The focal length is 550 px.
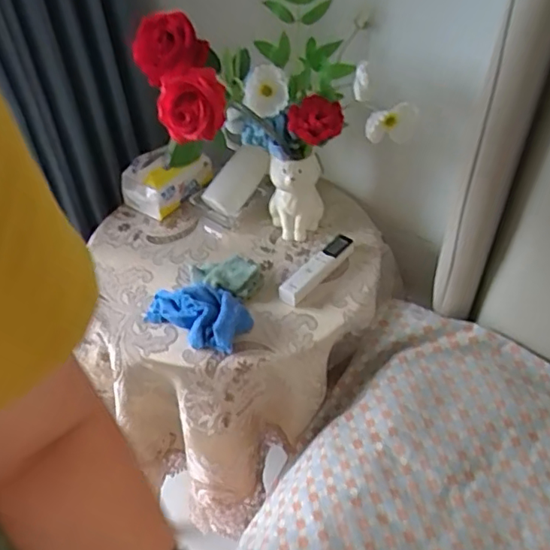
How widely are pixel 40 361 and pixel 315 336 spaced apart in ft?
1.877

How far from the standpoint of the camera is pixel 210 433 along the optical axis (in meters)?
0.778

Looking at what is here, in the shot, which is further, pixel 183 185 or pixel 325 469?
pixel 183 185

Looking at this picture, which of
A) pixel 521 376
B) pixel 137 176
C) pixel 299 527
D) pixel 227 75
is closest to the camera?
pixel 227 75

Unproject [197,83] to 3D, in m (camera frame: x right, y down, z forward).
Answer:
(-0.067, -0.165, 0.478)

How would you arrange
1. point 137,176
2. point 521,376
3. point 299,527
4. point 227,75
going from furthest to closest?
point 137,176 > point 521,376 > point 299,527 > point 227,75

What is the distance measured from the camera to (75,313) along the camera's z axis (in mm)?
241

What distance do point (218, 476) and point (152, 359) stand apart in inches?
8.50

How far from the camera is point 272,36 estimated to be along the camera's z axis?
765 millimetres

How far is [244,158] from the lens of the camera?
0.835m

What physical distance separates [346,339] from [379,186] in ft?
0.834

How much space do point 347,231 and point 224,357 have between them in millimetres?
317

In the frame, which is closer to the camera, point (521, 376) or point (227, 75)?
point (227, 75)

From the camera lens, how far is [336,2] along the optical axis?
74.6 centimetres

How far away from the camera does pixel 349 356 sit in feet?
2.744

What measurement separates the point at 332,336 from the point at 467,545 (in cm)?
29.2

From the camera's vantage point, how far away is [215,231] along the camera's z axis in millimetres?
925

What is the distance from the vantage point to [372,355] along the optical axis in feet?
2.631

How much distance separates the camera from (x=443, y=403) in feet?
2.382

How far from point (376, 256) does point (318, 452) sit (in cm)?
32.3

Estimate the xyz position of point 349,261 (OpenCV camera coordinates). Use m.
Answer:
(0.118, -0.021, 0.874)

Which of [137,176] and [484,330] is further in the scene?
[137,176]

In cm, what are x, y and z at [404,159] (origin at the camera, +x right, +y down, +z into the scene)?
(18.3, -16.3, 78.0)
